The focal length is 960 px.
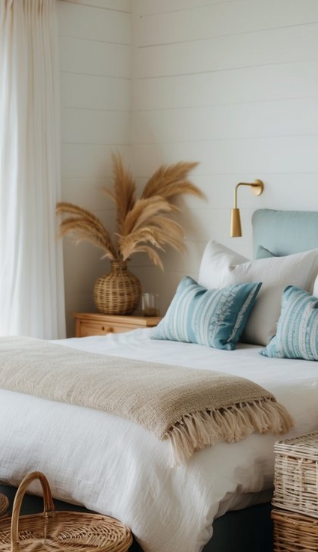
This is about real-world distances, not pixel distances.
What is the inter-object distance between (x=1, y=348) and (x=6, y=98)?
169 cm

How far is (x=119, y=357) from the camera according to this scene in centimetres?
343

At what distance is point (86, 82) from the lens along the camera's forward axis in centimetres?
525

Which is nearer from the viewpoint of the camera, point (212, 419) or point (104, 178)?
point (212, 419)

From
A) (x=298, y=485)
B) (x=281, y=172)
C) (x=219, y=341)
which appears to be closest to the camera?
(x=298, y=485)

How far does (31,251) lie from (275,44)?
5.19 feet

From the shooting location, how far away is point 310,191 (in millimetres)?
4578

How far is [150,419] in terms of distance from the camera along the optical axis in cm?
271

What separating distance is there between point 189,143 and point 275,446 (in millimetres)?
2759

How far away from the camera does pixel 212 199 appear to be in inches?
199

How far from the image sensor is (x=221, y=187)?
5.00 m

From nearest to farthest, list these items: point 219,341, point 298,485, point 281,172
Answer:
point 298,485 → point 219,341 → point 281,172

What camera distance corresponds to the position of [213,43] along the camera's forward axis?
16.5 feet

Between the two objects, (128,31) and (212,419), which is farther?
(128,31)

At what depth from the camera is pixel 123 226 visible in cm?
519

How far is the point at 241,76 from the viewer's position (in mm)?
4887

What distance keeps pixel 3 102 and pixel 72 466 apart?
2448mm

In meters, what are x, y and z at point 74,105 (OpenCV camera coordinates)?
(-0.46, -0.92, 5.20)

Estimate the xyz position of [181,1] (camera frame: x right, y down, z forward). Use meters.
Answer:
(0.12, -1.46, 5.17)

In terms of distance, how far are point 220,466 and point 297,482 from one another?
0.22 m

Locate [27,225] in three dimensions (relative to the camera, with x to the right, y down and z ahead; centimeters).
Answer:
(-67, -26, 486)

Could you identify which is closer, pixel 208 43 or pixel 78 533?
pixel 78 533

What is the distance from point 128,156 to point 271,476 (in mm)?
3006
